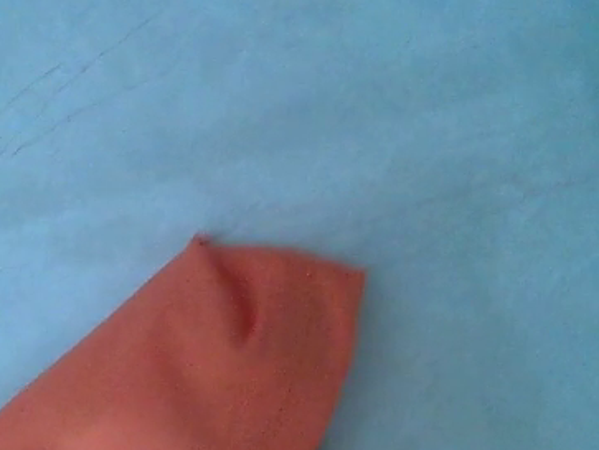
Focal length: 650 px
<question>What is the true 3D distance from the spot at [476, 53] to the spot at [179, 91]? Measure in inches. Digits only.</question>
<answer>2.4</answer>
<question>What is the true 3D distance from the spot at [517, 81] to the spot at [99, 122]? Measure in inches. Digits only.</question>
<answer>3.5</answer>
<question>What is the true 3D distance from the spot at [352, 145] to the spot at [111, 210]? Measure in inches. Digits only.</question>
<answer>2.2</answer>
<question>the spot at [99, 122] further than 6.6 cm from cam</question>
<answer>yes</answer>
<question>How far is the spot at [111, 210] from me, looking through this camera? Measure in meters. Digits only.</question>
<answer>0.147</answer>
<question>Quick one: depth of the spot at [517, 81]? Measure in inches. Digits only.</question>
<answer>5.2</answer>
